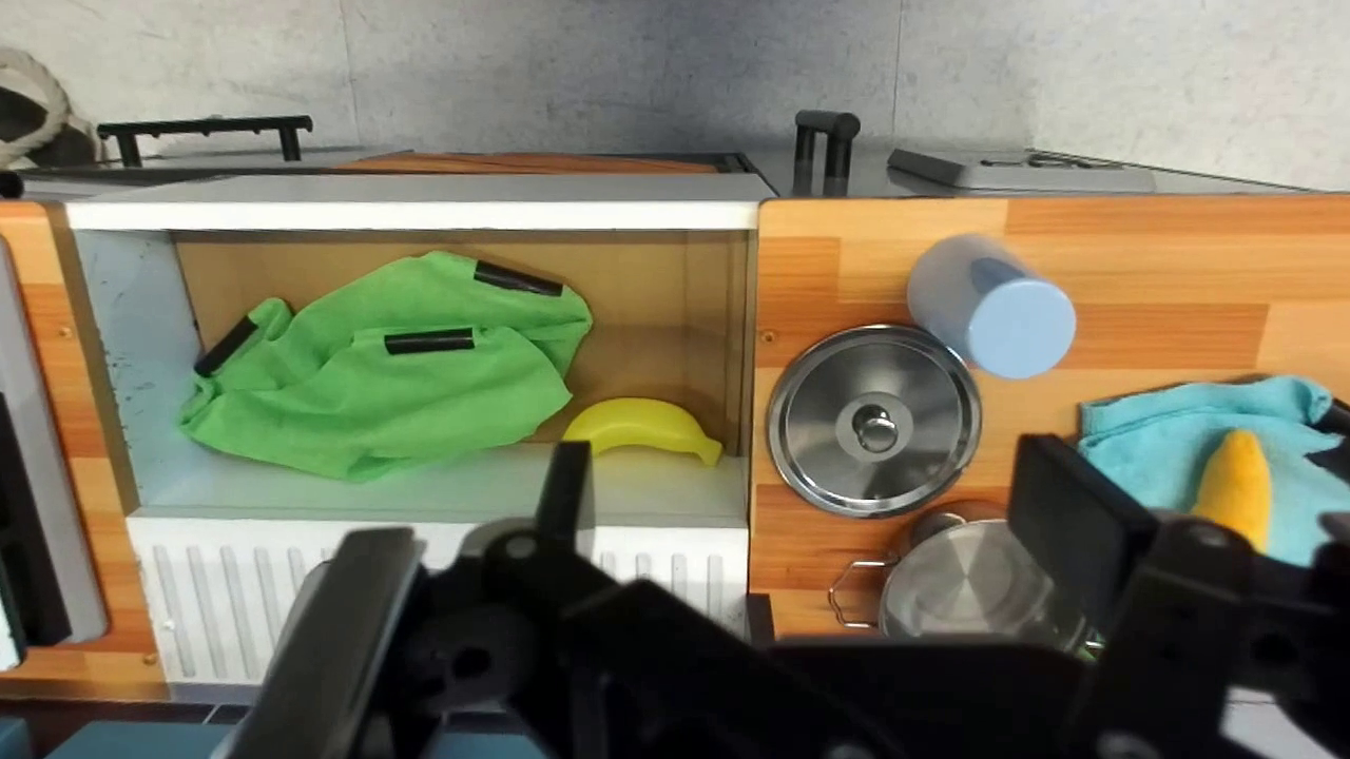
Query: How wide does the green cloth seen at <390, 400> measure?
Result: 113 millimetres
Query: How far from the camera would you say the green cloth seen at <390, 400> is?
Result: 449 millimetres
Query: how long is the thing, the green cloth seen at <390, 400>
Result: 254 millimetres
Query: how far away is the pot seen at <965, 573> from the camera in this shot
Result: 370 millimetres
